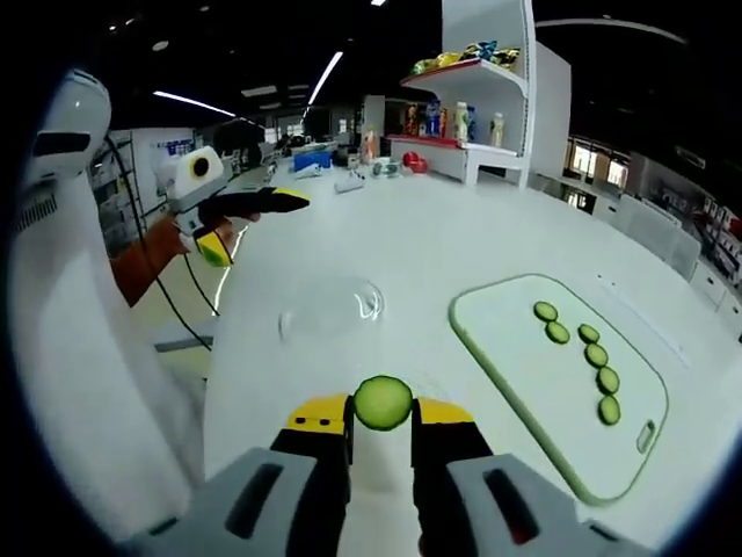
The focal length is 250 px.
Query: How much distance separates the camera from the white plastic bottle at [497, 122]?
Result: About 84.8cm
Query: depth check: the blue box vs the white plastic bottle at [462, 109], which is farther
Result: The blue box
